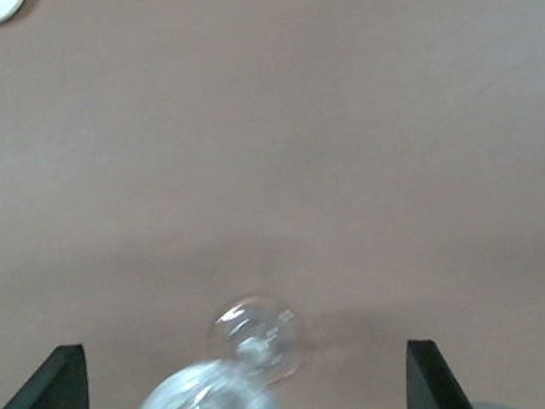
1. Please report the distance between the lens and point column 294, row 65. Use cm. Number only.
39.4
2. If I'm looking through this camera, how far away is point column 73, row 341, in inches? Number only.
17.4
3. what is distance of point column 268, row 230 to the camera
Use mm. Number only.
411
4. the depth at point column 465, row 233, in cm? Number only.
39.1
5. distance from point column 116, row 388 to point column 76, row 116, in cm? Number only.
21.6
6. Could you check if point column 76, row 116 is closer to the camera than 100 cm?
yes
